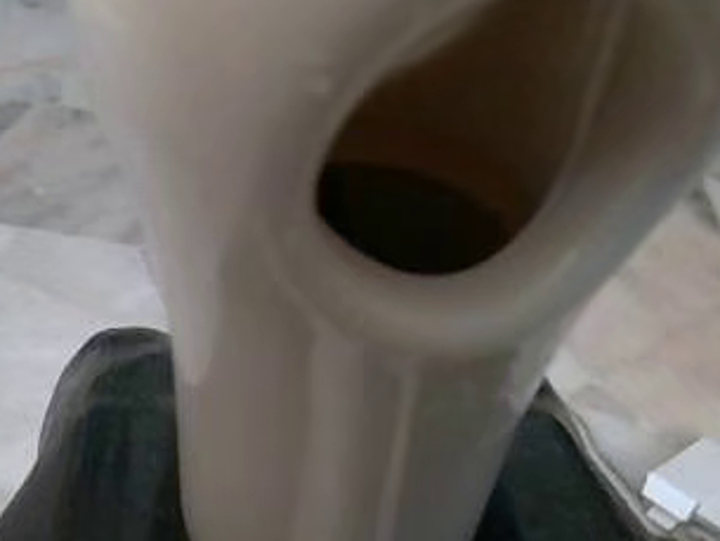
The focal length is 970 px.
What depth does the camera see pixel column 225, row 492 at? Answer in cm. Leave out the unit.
6.1
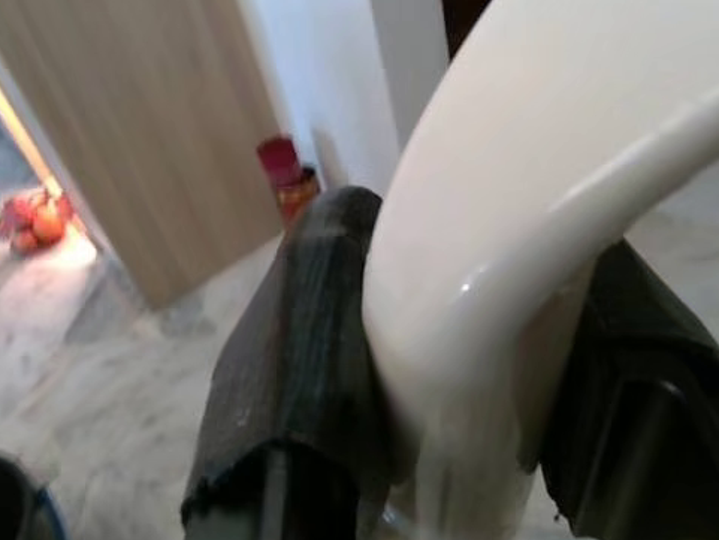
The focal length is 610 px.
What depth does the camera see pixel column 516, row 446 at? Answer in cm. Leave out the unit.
7.0
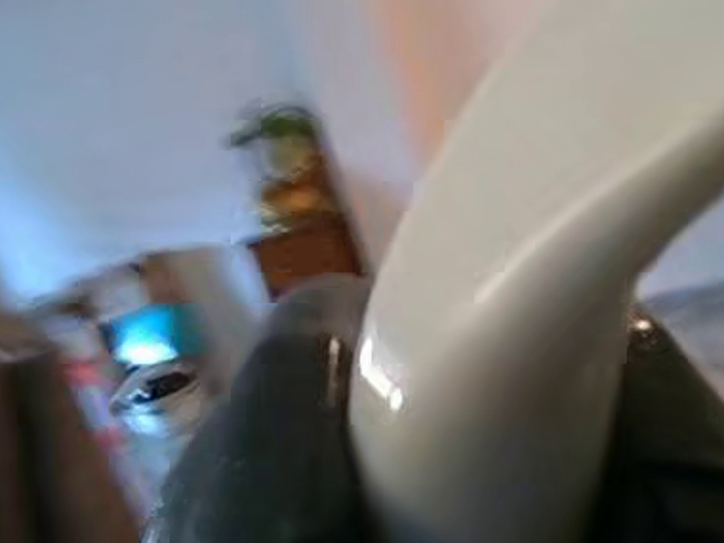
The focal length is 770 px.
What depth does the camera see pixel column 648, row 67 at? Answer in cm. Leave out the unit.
6.5
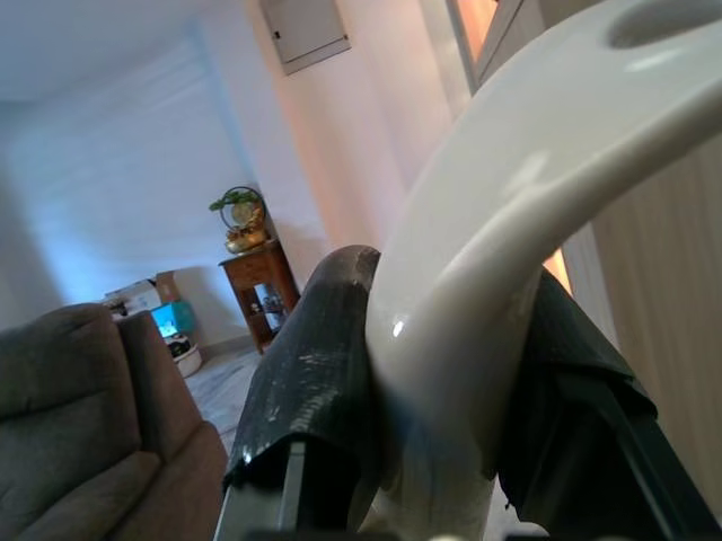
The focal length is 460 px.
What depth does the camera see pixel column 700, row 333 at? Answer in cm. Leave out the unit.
92.7
